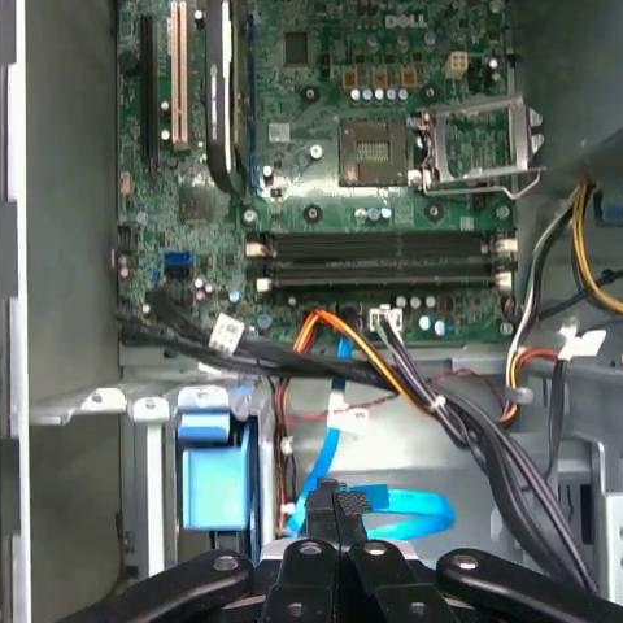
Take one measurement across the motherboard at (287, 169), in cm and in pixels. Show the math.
Actual size ≈ 24.0 cm
Opposite edges: (118, 167), (518, 172)
Size in pixels = √((518 − 118)² + (172 − 167)²) = 400 px
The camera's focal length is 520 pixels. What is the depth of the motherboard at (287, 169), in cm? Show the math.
Depth = focal length × actual size ÷ size in pixels = 520 × 24.0 ÷ 400 = 31.2 cm
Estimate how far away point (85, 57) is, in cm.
27.4
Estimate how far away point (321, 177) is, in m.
0.319
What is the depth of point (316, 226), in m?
0.318
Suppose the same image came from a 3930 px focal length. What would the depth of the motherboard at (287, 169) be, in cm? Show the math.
Depth = focal length × actual size ÷ size in pixels = 3930 × 24.0 ÷ 400 = 235.8 cm
